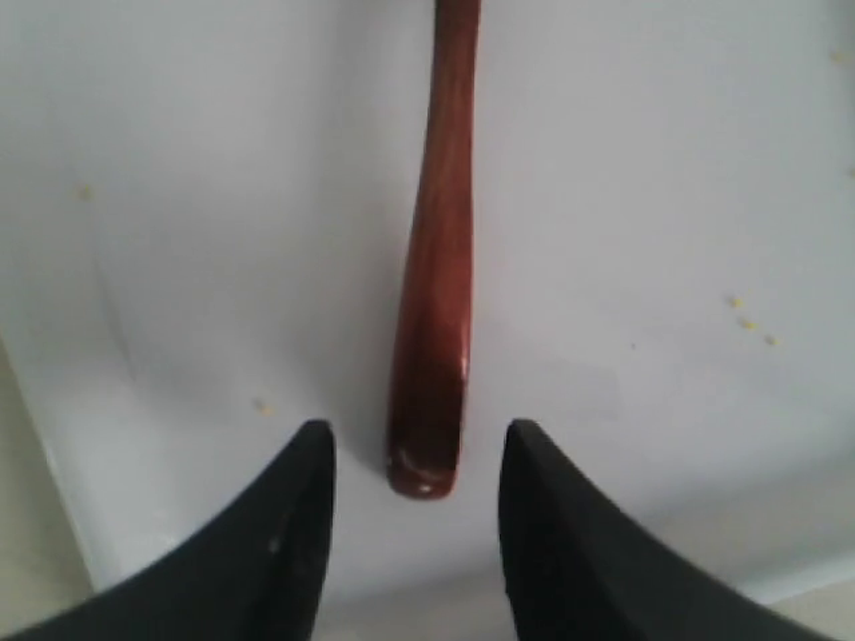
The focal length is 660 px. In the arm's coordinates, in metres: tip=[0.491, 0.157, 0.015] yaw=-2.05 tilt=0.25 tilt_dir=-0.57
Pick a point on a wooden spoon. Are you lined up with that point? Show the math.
Wooden spoon: at (440, 307)
Where the gripper would land: (420, 457)
Gap right in the image ≈ 0.003 m
Gap up in the image ≈ 0.029 m
Image right, in the arm's axes = (cos(yaw), sin(yaw)) = (cos(-2.05), sin(-2.05)) = (-0.461, -0.887)
Image up, in the arm's axes = (-sin(yaw), cos(yaw)) = (0.887, -0.461)
Move = gap right × image right + gap up × image up = 0.003 × (-0.461, -0.887) + 0.029 × (0.887, -0.461) = (0.024, -0.016) m
Goal = tip + move = (0.491, 0.157) + (0.024, -0.016) = (0.515, 0.141) m
Distance to move = √(0.024² + (-0.016)²) = 0.029 m
Lined up (within 0.02 m)? 0.029 ≥ 0.02, so no
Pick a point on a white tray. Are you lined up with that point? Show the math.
White tray: at (668, 200)
Where the gripper would land: (420, 457)
Gap right in the image ≈ 0.051 m
Gap up in the image ≈ 0.049 m
Image right, in the arm's axes = (cos(yaw), sin(yaw)) = (cos(-2.05), sin(-2.05)) = (-0.461, -0.887)
Image up, in the arm's axes = (-sin(yaw), cos(yaw)) = (0.887, -0.461)
Move = gap right × image right + gap up × image up = 0.051 × (-0.461, -0.887) + 0.049 × (0.887, -0.461) = (0.020, -0.068) m
Goal = tip + move = (0.491, 0.157) + (0.020, -0.068) = (0.511, 0.089) m
Distance to move = √(0.020² + (-0.068)²) = 0.071 m
Lined up (within 0.02 m)? 0.071 ≥ 0.02, so no
